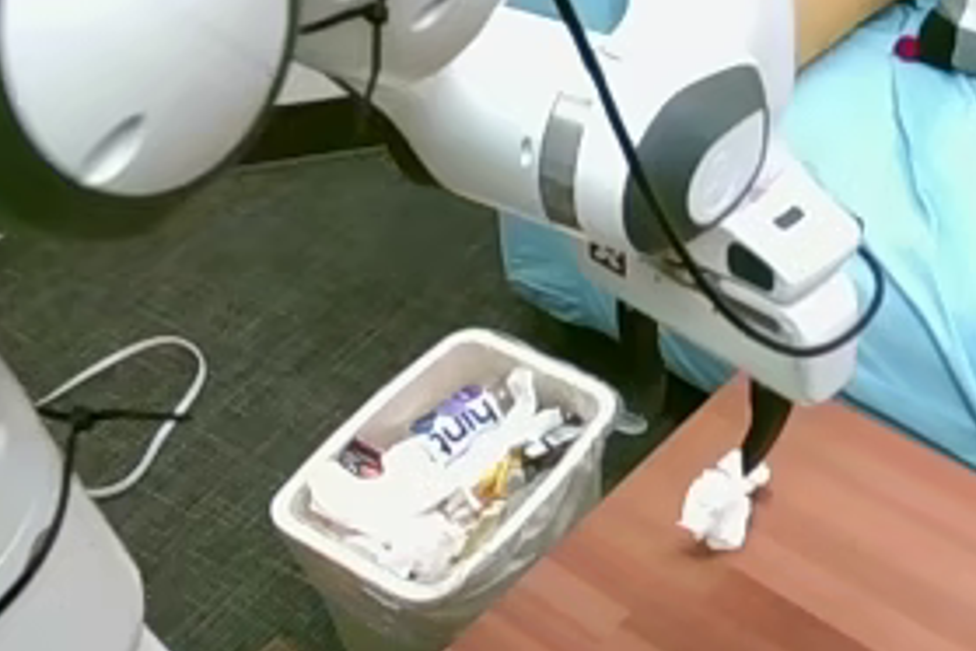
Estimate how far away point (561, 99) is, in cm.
63.1
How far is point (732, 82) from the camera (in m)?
0.644
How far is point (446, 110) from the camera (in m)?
0.655
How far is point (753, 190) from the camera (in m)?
0.732
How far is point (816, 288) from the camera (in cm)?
74.7
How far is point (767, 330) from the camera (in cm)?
77.5
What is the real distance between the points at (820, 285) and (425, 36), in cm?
35.6
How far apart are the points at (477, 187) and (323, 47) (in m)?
0.239
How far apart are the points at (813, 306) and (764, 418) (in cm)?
10.9
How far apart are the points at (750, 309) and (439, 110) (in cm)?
22.1
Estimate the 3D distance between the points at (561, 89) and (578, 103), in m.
0.013
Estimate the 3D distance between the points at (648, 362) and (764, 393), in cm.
10.4
